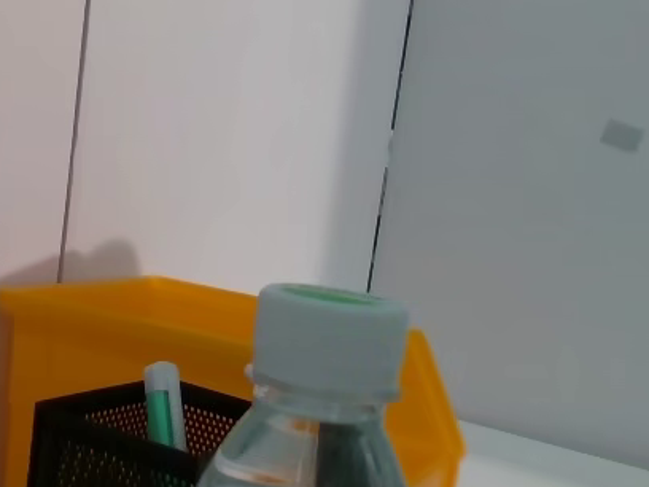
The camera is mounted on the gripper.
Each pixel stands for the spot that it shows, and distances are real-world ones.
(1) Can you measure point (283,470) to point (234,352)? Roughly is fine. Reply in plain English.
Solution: Between point (283,470) and point (234,352), the distance is 261mm.
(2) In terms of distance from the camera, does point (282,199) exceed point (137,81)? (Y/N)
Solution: Y
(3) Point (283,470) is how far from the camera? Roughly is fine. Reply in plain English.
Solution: The camera sees point (283,470) at a depth of 177mm.
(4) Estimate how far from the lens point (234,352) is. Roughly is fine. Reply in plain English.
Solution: Relative to the camera, point (234,352) sits at a depth of 436mm.
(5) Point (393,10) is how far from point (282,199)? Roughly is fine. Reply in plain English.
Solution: As the crow flies, point (282,199) to point (393,10) is 227mm.
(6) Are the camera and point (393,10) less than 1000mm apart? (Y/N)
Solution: Y
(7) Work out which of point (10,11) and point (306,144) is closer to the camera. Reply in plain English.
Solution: Comparing point (10,11) and point (306,144), the smaller distance from the camera belongs to point (10,11).
